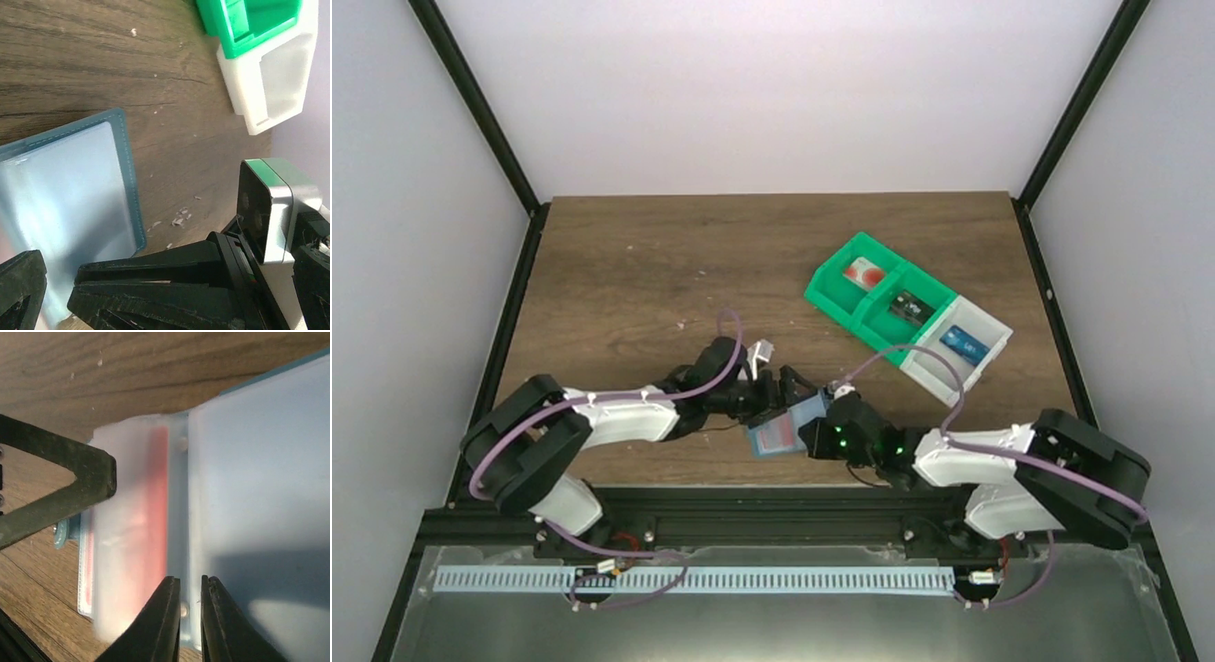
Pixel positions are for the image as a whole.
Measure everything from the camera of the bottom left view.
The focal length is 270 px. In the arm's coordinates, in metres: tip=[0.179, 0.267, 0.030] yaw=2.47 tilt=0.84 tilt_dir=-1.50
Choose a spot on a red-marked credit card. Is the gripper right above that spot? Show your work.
Red-marked credit card: pixel (148, 524)
Spot straight below the gripper: (201, 590)
Gap right in the picture ~ -0.023 m
Gap up in the picture ~ 0.025 m
Picture right, in the arm's axes = (cos(yaw), sin(yaw)) = (cos(2.47), sin(2.47)) = (-0.783, 0.622)
Picture up, in the arm's axes = (-sin(yaw), cos(yaw)) = (-0.622, -0.783)
Move = gap right * picture right + gap up * picture up = -0.023 * (-0.783, 0.622) + 0.025 * (-0.622, -0.783) = (0.002, -0.034) m
Goal = tip + move = (0.179, 0.267) + (0.002, -0.034) = (0.181, 0.233) m
Length of the move = sqrt(0.002**2 + (-0.034)**2) = 0.034 m
Lined up (within 0.02 m)? 0.034 >= 0.02, so no
